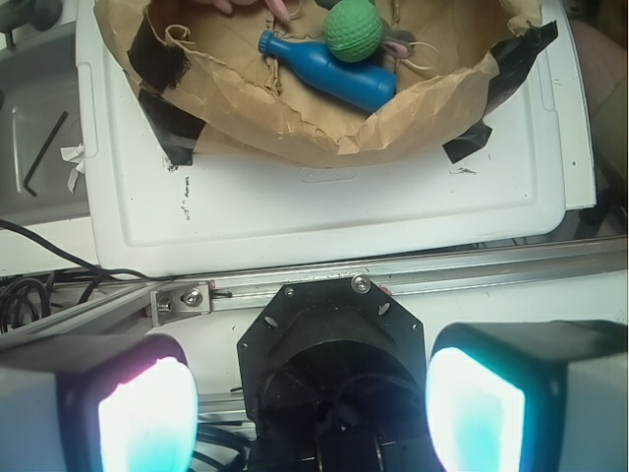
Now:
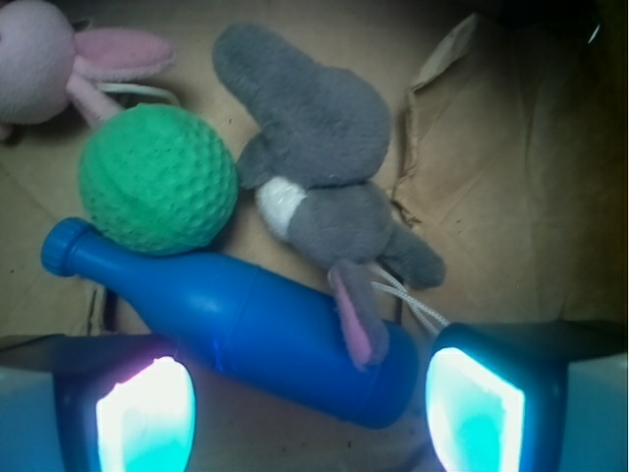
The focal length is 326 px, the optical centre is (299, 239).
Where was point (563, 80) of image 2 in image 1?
out of view
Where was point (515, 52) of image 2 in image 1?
out of view
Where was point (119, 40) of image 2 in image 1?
out of view
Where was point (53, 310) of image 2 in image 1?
[284, 92]
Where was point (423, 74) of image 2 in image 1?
out of view
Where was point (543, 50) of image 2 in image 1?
out of view
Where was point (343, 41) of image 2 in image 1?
out of view
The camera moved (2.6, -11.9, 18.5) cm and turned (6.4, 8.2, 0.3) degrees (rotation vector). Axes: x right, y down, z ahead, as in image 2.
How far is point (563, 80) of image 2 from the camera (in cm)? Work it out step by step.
Same point in image 1: out of view, so can't triangulate
Estimated depth ≈ 11.0 cm
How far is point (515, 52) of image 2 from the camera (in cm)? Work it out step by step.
Same point in image 1: out of view, so can't triangulate
Estimated depth ≈ 11.7 cm
